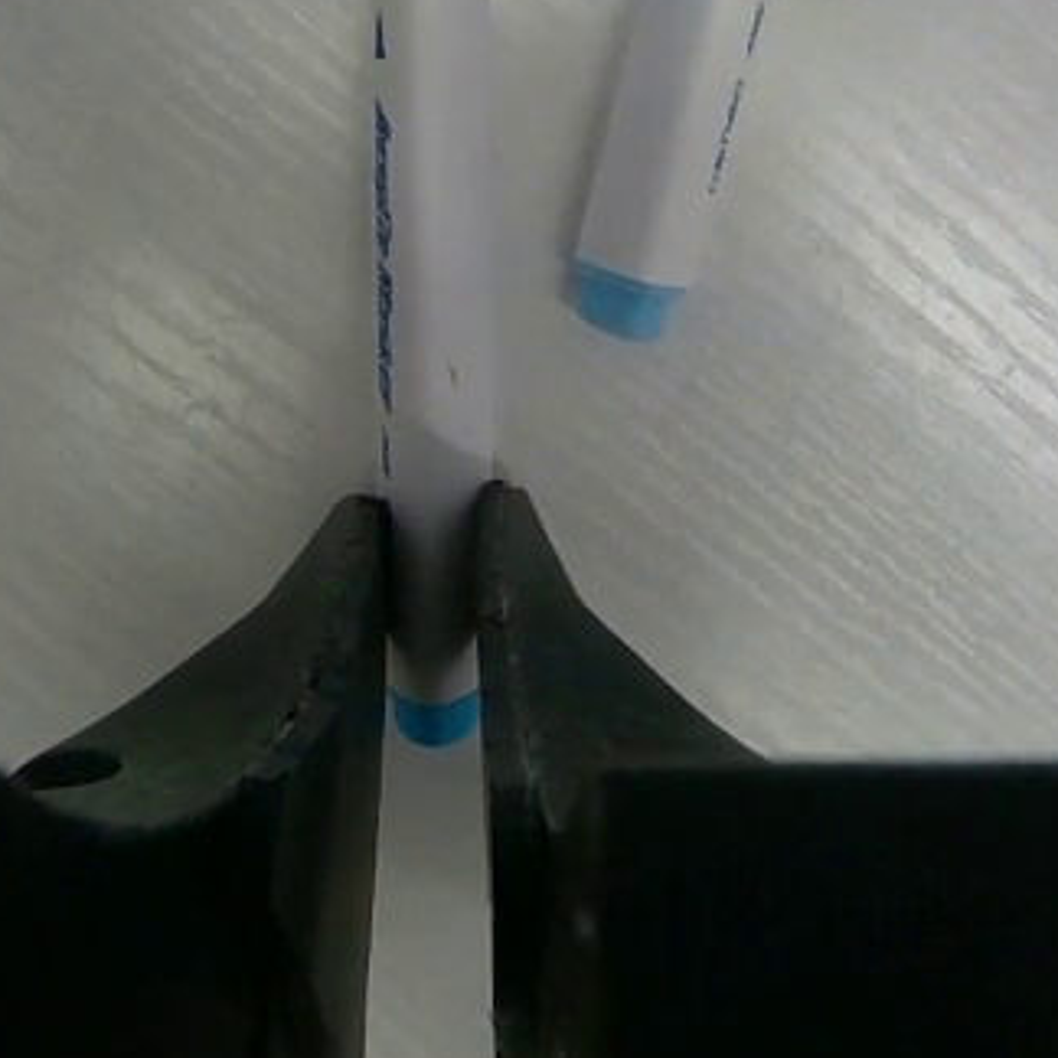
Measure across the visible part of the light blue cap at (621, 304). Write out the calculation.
Actual span ~ 1.0 cm
Edge pixels: (579, 293), (667, 317)
Apparent span = sqrt((667 - 579)**2 + (317 - 293)**2) = 91 px
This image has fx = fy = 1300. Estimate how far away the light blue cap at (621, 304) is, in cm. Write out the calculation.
Depth = focal length * actual span / apparent span = 1300 * 1.0 / 91 = 14.3 cm
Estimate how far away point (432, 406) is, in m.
0.141
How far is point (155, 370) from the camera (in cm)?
14.9
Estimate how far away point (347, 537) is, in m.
0.125
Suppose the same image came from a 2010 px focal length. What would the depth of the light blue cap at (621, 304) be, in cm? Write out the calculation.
Depth = focal length * actual span / apparent span = 2010 * 1.0 / 91 = 22.1 cm
